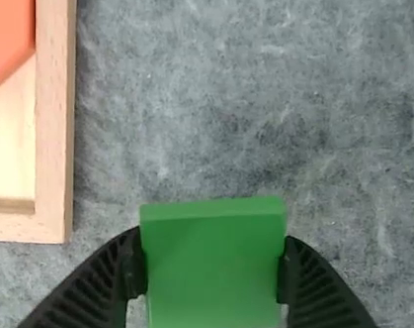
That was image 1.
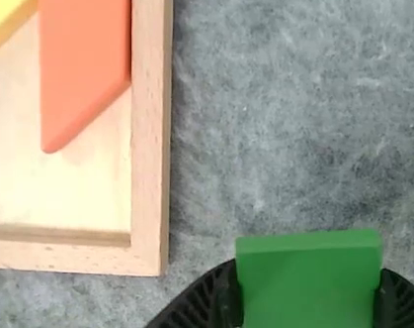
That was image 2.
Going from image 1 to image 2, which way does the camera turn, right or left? left
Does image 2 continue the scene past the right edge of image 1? no
